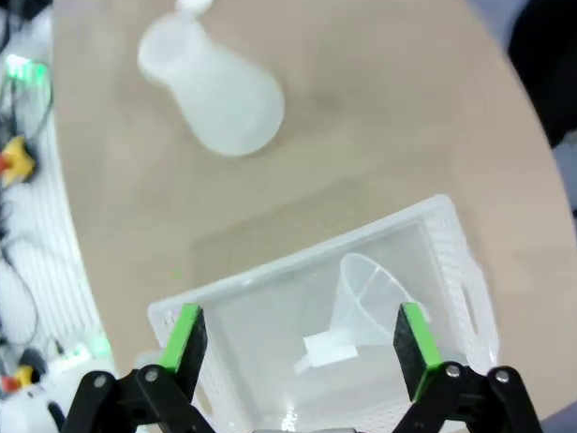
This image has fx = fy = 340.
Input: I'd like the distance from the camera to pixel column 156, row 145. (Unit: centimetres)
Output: ~38.8 centimetres
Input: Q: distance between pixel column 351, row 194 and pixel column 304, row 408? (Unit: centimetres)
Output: ~24.6 centimetres
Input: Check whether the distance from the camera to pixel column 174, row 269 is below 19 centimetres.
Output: no
